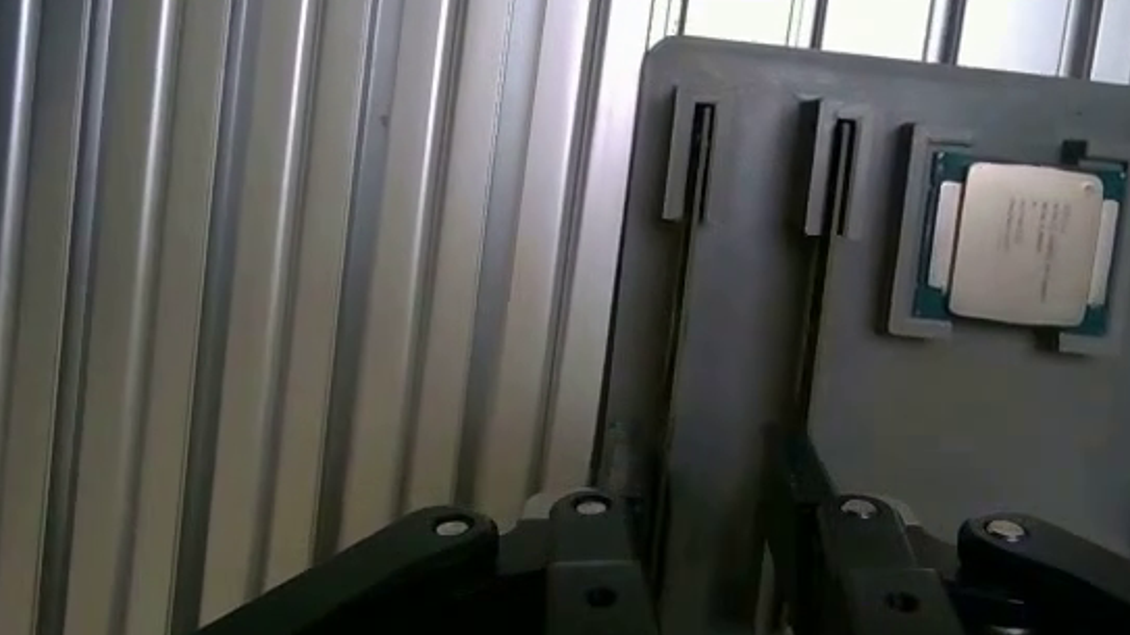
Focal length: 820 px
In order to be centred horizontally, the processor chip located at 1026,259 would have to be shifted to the left.
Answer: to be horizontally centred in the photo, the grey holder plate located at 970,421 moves left.
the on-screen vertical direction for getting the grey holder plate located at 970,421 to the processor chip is up
